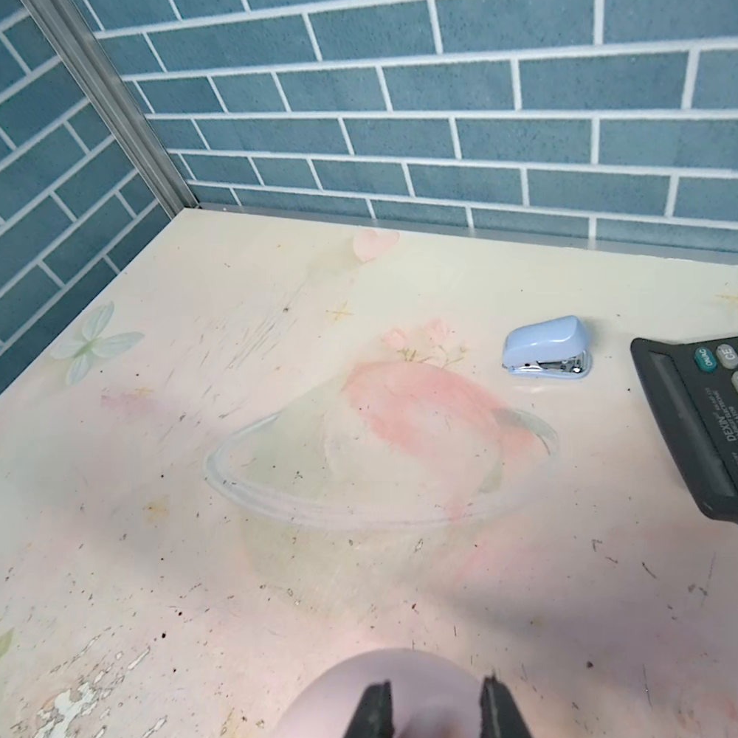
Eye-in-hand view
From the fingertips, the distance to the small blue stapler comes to 11.4 in.
